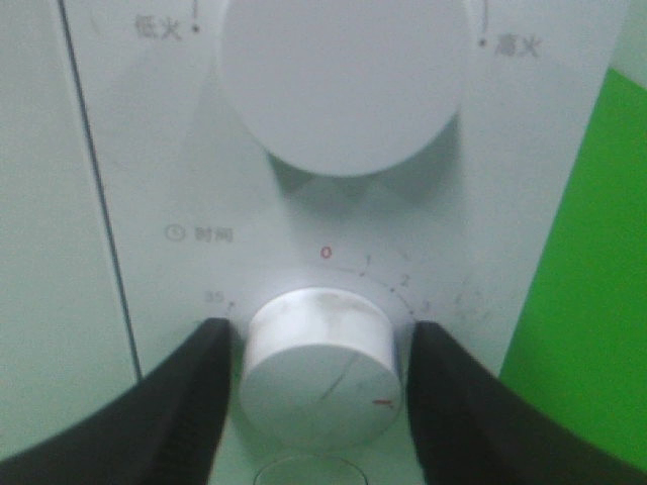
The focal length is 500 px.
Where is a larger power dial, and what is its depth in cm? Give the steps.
Position in the image: (344, 82)
Edges: (222, 88), (460, 88)
Apparent span = 460 − 222 = 238 px
Real span ≈ 3.5 cm
Depth = focal length × real span / apparent span = 500 × 3.5 / 238 = 7.4 cm
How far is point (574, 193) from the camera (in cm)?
41.6
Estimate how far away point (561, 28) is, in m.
0.085
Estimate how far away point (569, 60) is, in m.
0.088
